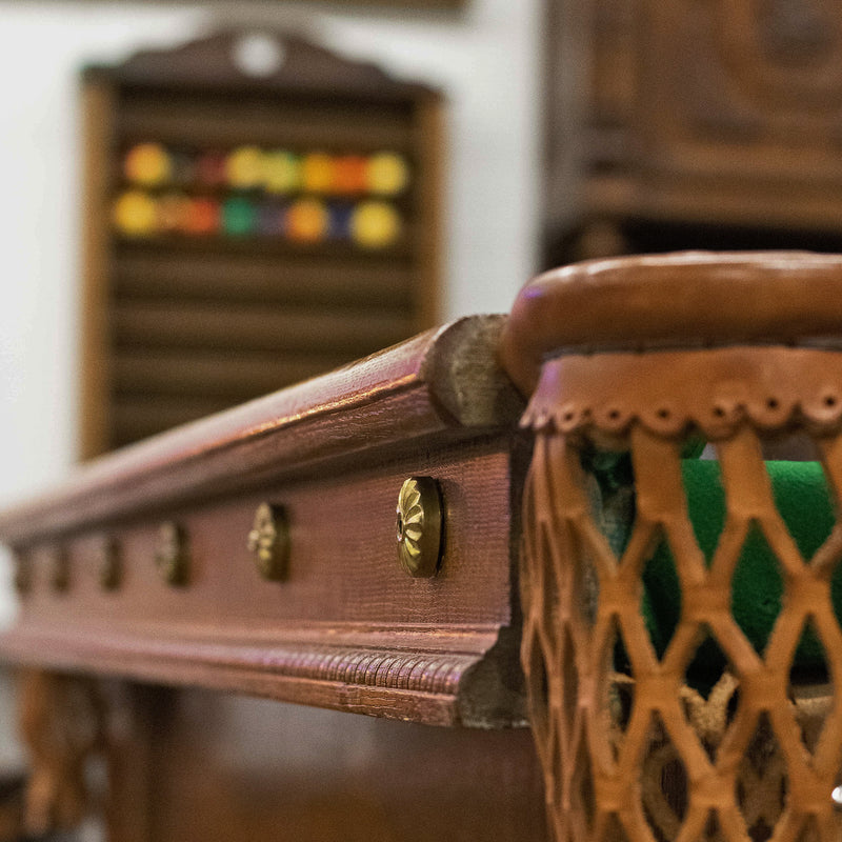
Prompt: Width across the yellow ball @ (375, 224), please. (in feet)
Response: 0.2 ft

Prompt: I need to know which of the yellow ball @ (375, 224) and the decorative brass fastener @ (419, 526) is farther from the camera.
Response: the yellow ball

